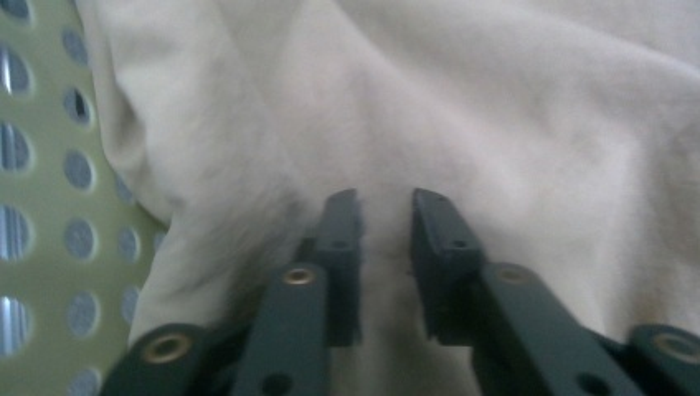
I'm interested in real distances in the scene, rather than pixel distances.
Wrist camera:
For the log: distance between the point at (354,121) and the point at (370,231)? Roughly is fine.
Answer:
About 3 centimeters.
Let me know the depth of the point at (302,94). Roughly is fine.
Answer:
About 11 centimeters.
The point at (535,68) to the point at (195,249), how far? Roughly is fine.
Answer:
About 11 centimeters.
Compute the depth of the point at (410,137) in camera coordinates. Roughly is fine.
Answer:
About 10 centimeters.
